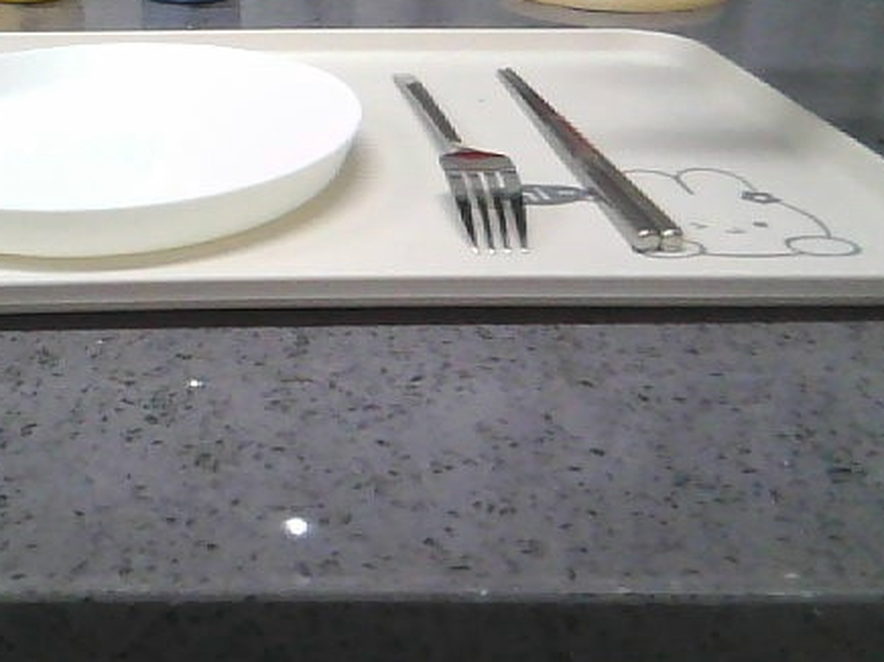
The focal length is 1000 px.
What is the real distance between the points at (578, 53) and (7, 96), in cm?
27.7
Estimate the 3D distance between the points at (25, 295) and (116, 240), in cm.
3.5
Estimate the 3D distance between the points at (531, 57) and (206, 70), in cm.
16.8
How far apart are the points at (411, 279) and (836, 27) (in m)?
0.770
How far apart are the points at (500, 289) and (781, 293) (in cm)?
7.4
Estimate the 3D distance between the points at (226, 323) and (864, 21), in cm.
79.1
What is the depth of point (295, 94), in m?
0.415
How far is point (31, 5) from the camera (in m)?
0.630
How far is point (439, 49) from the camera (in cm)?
50.0
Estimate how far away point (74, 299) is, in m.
0.260
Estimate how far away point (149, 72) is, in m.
0.444
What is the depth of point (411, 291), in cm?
26.1
